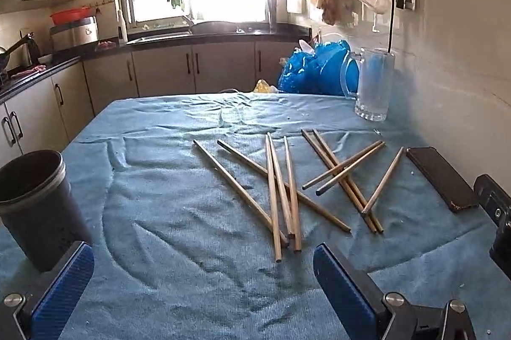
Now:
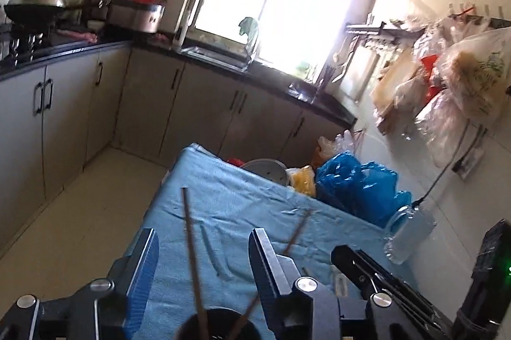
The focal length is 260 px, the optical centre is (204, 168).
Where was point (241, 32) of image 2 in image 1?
[174, 5]
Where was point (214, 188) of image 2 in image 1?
[130, 115]
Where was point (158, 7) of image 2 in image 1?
[90, 18]
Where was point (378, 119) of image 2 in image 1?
[319, 12]
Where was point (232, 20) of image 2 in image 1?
[165, 0]
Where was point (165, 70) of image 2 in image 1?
[119, 67]
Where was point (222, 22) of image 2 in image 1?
[155, 6]
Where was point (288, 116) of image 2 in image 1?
[245, 56]
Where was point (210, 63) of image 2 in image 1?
[153, 42]
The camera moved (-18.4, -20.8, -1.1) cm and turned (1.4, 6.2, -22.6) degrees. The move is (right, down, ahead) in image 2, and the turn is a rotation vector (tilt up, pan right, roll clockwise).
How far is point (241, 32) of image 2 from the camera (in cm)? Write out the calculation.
Same point in image 1: (174, 5)
Lens distortion: too large to triangulate
Estimated depth: about 159.0 cm
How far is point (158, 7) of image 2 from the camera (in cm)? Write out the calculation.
Same point in image 1: (90, 18)
Lens distortion: too large to triangulate
Estimated depth: about 134.3 cm
